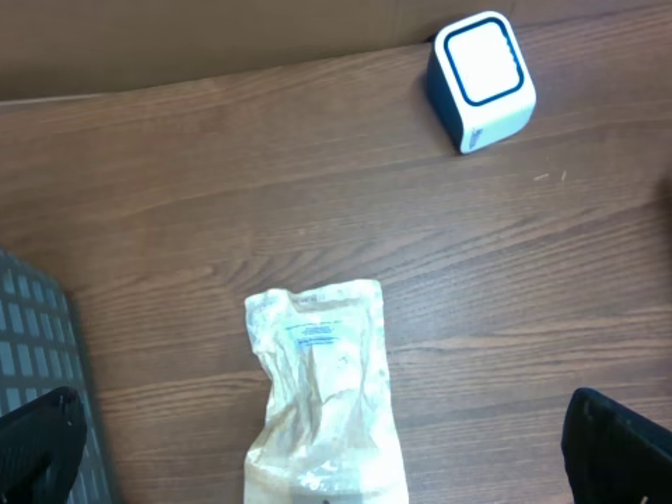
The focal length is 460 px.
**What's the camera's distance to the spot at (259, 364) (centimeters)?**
48.8 cm.

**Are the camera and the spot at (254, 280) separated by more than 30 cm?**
Yes.

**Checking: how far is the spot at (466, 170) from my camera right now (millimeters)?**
546 mm.

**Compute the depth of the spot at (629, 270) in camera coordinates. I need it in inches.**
20.0 in.

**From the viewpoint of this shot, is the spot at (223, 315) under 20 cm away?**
No.

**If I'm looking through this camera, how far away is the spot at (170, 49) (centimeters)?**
56.4 cm.

